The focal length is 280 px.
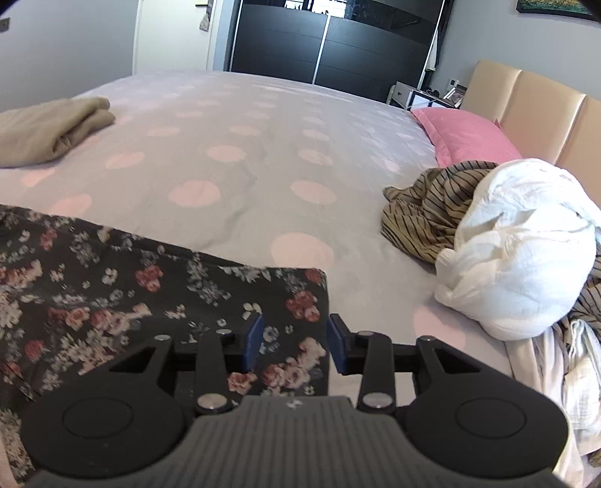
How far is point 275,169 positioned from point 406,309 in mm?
313

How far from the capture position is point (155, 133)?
0.514 meters

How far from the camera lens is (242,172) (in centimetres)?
43.8

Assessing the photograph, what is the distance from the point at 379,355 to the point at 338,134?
706 millimetres

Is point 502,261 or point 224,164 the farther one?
point 224,164

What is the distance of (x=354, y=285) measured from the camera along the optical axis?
11.88 inches

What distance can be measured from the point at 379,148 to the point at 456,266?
52.3 centimetres

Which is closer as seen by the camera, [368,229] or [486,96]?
[368,229]

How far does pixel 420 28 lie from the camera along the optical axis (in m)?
1.625

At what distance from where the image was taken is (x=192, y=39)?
1837mm

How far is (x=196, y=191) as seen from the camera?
0.375 meters

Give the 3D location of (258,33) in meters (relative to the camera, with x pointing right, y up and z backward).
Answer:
(-0.317, 1.864, -1.839)

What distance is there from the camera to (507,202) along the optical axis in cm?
25.5

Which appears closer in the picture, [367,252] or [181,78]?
[367,252]

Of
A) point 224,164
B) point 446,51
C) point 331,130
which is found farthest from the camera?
point 446,51

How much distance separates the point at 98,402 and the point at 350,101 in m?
1.326

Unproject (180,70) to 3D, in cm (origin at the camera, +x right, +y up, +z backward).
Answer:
(-62.9, 99.7, -119.9)

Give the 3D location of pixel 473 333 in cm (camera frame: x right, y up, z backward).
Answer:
(21.1, -9.4, -27.9)

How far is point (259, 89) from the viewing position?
0.969 m

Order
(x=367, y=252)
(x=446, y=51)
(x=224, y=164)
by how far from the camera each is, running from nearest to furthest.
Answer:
(x=367, y=252), (x=224, y=164), (x=446, y=51)

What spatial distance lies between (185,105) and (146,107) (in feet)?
0.384

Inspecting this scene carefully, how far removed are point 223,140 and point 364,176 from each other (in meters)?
0.291

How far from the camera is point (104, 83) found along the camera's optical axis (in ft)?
5.517
